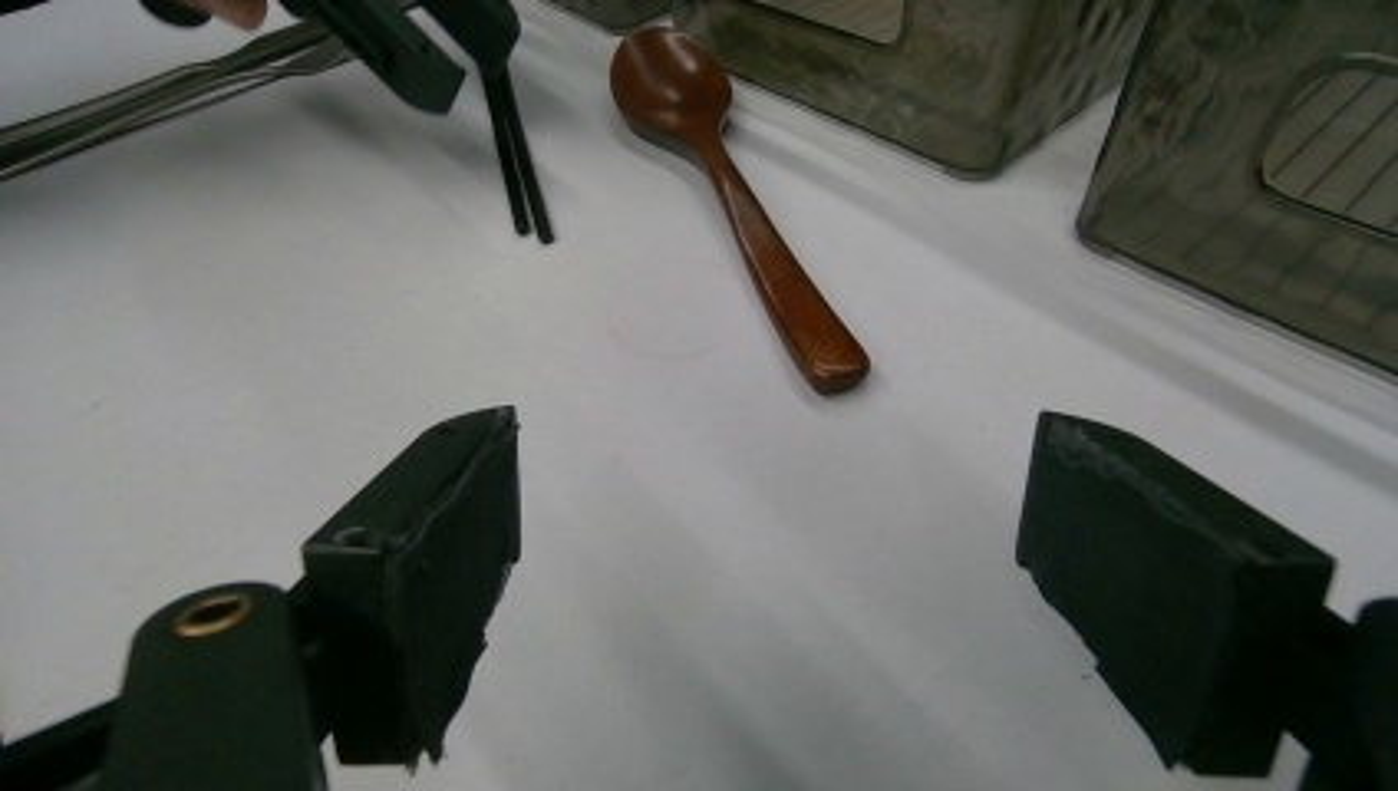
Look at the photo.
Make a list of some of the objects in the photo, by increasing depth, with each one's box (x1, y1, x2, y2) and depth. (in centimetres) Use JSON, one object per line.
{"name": "transparent gray plastic bin", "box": [1078, 0, 1398, 372], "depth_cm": 15.8}
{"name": "transparent gray plastic bin", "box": [673, 0, 1151, 178], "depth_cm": 20.4}
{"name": "brown wooden spoon", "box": [610, 26, 870, 392], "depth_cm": 24.4}

